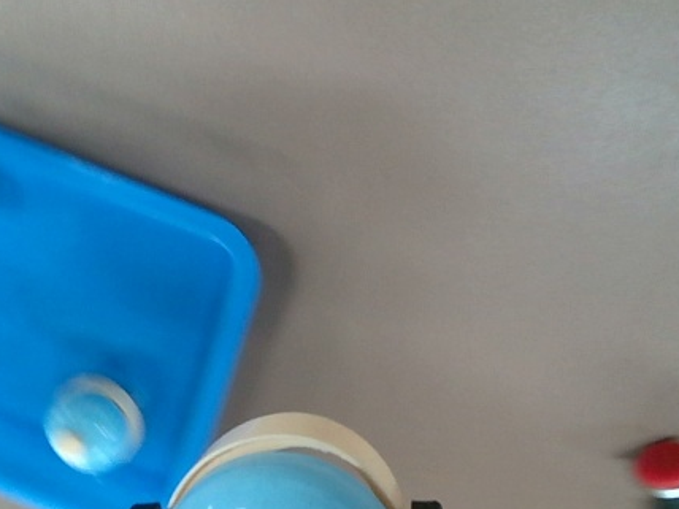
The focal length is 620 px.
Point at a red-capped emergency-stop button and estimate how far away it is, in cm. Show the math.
Location: (668, 466)
Edges: (671, 440), (671, 492)
Apparent size = 492 - 440 = 52 px
Real size ≈ 3.3 cm
Depth = focal length · real size / apparent size = 620 · 3.3 / 52 = 39.3 cm
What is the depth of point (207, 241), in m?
0.395
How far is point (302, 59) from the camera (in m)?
0.354
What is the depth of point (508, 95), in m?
0.340
